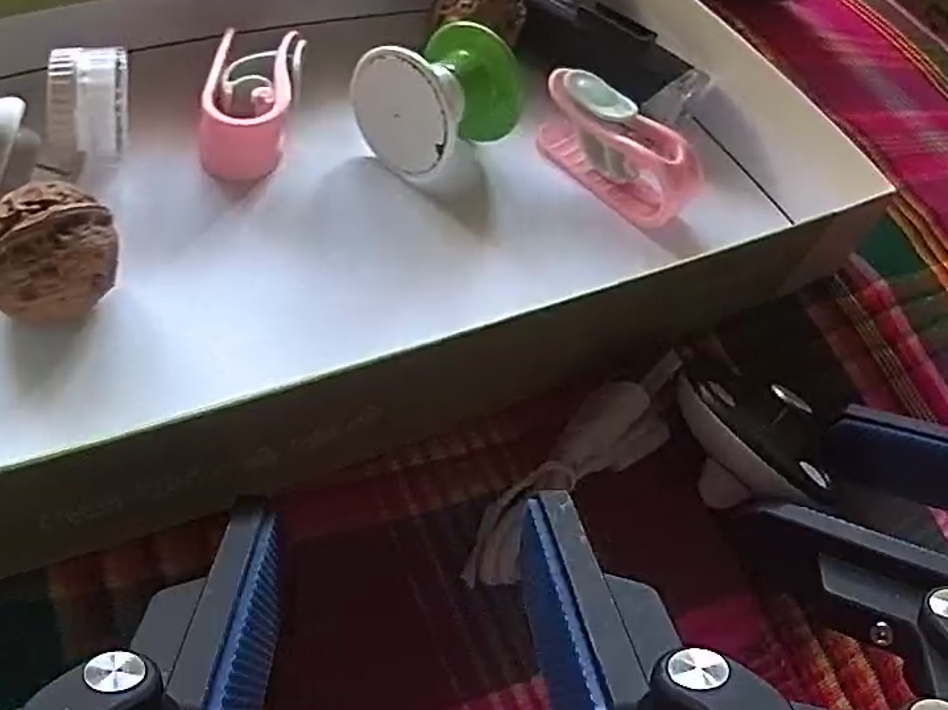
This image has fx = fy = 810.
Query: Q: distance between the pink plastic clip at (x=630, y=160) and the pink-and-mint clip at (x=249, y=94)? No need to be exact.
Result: 10 centimeters.
